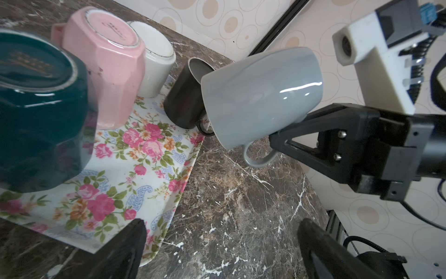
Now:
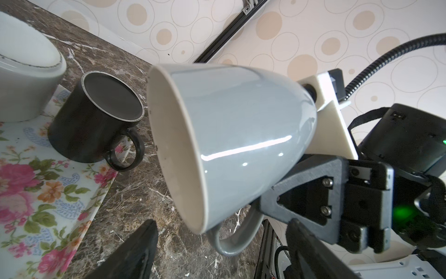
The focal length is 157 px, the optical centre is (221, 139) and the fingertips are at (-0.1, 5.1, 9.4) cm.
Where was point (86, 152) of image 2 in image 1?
[185, 120]
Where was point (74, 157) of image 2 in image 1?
[178, 123]
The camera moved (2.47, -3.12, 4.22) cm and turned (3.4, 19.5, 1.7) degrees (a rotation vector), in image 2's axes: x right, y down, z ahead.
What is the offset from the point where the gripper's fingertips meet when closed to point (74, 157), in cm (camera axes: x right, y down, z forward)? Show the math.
In image 1: (178, 123)
Lens distortion: small
With the camera's turn undone = (178, 123) rotated by (-3.4, -19.5, -1.7) degrees = (112, 133)
Shift in x = 112 - 74 = 38 px
Pixels from centre = 112 - 221 = -109 px
Depth = (focal length · move right - pixels from centre · move ahead) / shift = (157 · 2.47 - (-109) · 4.22) / 38 = (387.79 - (-459.98)) / 38 = 847.77 / 38 = 22.3 cm
Right of the camera ≈ -21.0 cm
Down from the camera ≈ 2.4 cm
From the fingertips = (right, down, depth) - fingertips = (-21.0, 2.4, 22.3) - (-0.1, 5.1, 9.4) = (-20.9, -2.7, 12.9) cm
Would closing now pinch that exact spot? no
